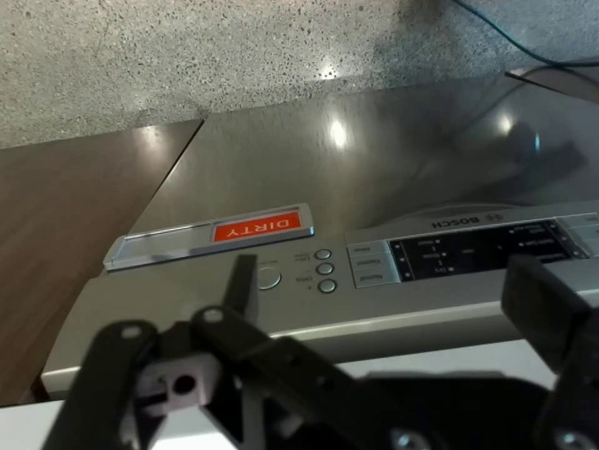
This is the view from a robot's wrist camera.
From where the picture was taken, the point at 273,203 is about 47.8 centimeters away.
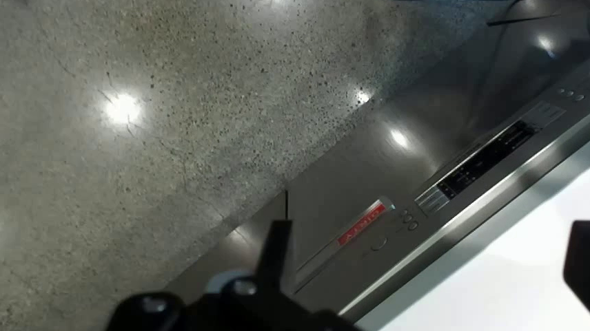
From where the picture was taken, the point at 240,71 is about 125.9 centimeters away.
